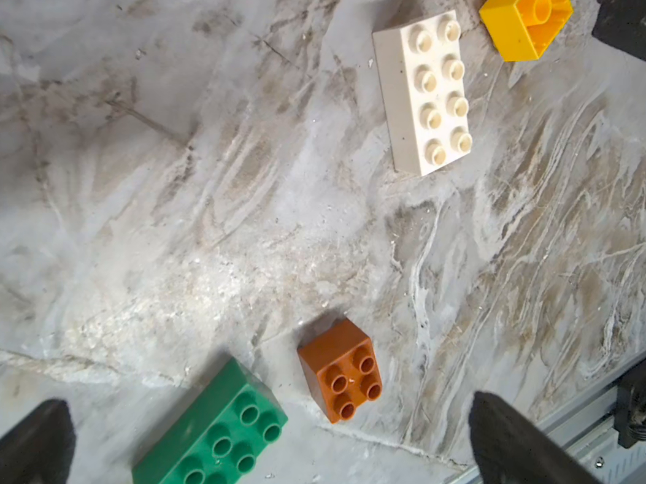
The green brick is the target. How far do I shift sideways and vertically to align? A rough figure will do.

left: 30 millimetres, down: 92 millimetres

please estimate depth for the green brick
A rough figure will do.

~180 millimetres

